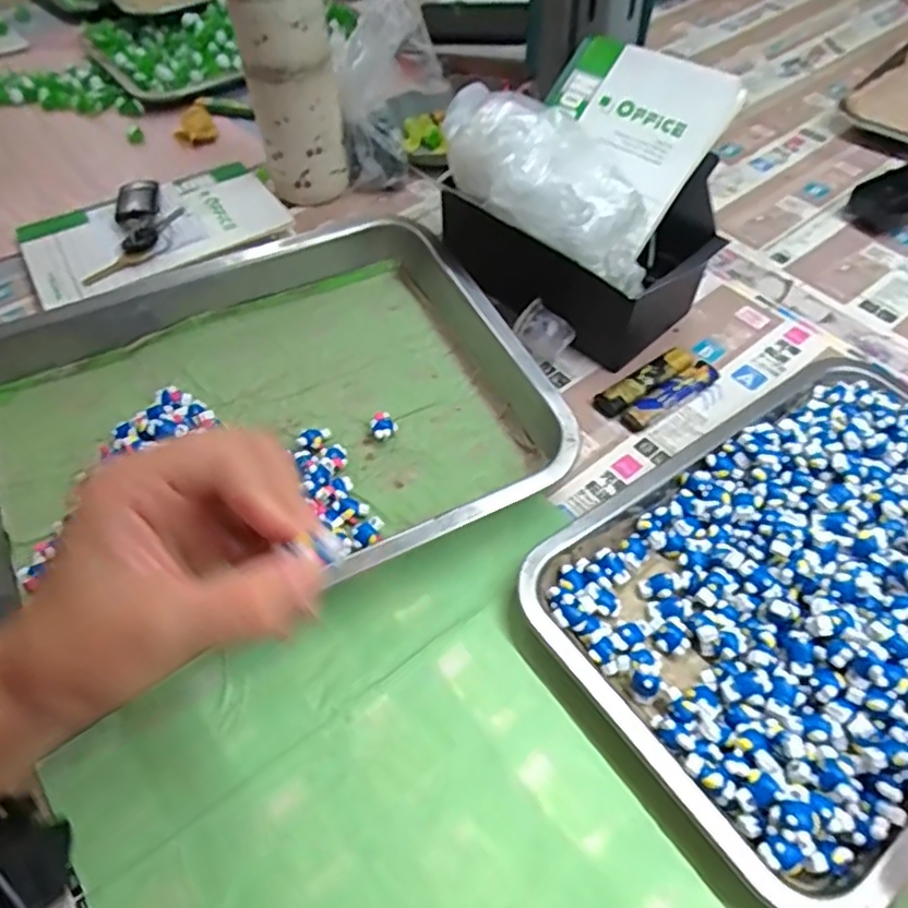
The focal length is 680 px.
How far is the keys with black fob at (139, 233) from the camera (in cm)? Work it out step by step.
Endpoints: (132, 181), (89, 286)
Physical size ≈ 9.1 cm
Size in the image = √((132 - 89)² + (286 - 181)²) = 113 px
Depth = focal length · physical size / size in the image = 680 · 9.1 / 113 = 54.8 cm
